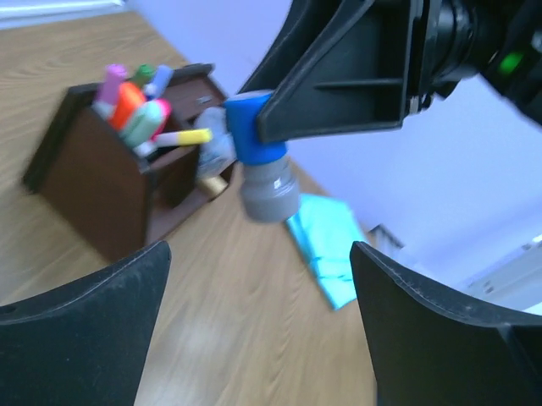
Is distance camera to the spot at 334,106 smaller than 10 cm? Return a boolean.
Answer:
false
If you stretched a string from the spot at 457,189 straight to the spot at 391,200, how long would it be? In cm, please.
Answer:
14.1 cm
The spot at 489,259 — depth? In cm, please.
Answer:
81.0 cm
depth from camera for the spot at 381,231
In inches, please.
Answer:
32.7 in
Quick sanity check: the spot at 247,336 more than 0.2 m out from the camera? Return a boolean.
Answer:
true
